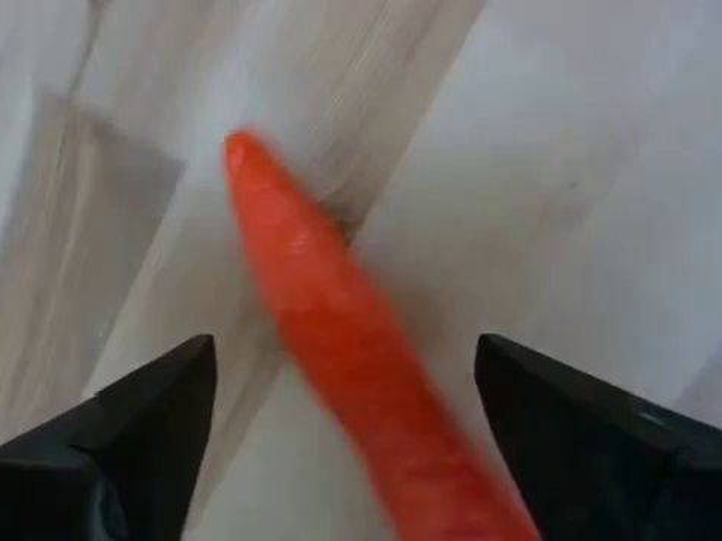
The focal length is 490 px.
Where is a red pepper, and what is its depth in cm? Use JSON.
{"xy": [444, 501], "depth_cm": 9.8}
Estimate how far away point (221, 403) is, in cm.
12.9
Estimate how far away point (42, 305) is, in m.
0.127
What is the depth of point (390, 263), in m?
0.118
